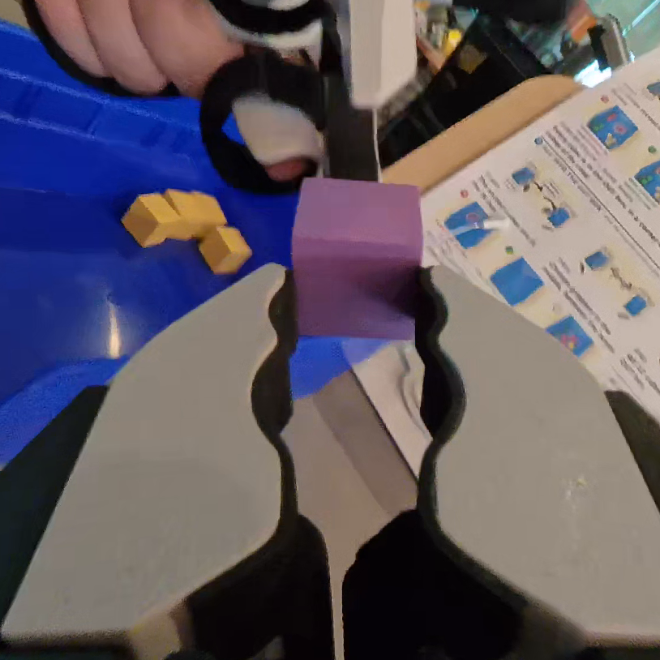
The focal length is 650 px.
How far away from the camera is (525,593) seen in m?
0.067

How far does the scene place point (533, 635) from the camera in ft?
0.212

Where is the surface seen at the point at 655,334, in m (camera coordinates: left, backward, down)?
(-0.240, -0.467, 0.002)

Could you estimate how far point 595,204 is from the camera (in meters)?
0.495

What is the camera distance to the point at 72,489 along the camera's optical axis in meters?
0.080

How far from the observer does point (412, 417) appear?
0.576m

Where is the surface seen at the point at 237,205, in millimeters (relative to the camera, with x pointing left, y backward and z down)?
(73, -537, -103)

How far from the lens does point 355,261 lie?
12.9 centimetres

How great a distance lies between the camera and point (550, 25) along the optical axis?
9.53 inches

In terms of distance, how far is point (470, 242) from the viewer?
19.61 inches

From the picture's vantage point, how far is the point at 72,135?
414 millimetres
